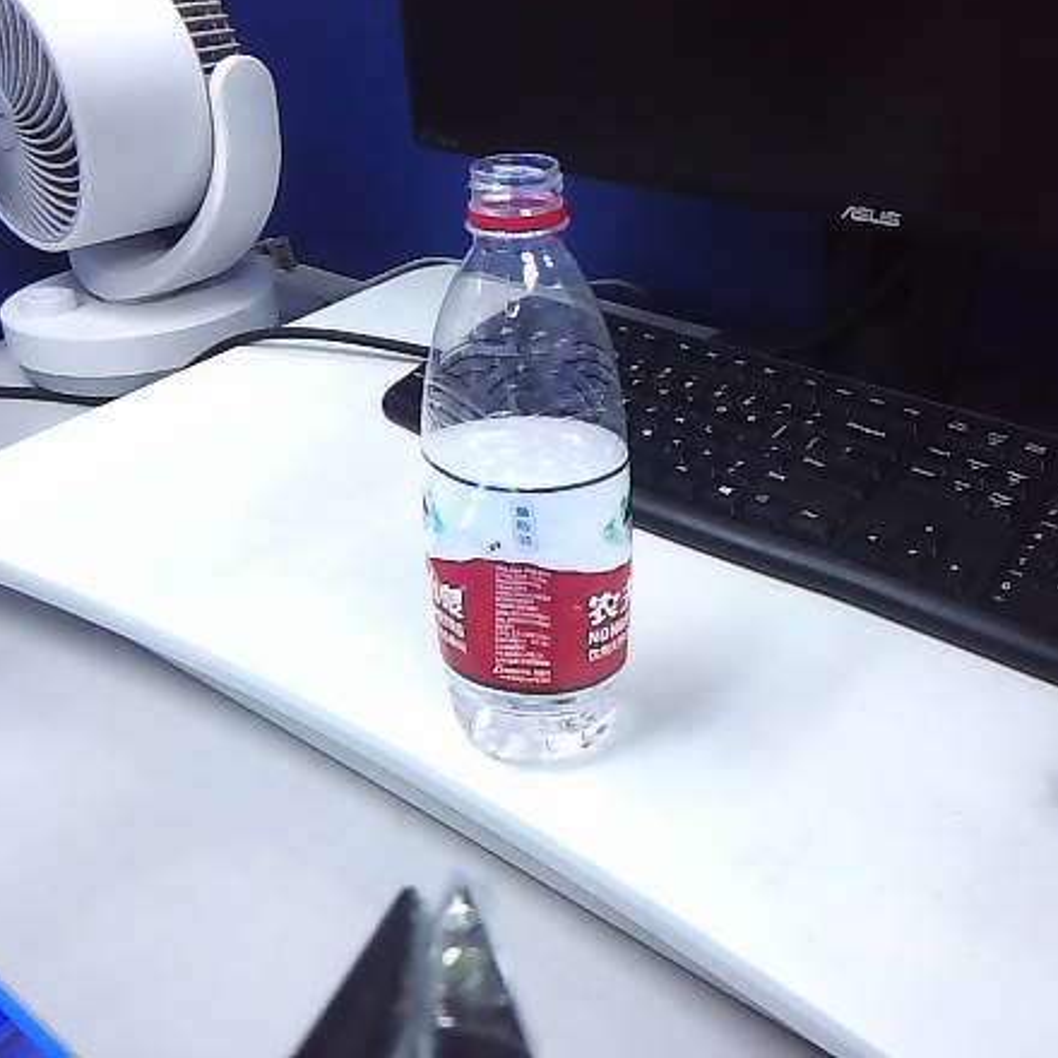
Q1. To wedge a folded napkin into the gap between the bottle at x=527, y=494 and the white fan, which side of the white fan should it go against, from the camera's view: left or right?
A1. right

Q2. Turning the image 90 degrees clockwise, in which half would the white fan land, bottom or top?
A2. top

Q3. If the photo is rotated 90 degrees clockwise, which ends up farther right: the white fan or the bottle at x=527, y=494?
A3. the white fan

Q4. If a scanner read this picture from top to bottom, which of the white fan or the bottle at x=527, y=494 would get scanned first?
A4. the white fan

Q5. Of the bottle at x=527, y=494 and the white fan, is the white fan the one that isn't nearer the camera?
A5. yes

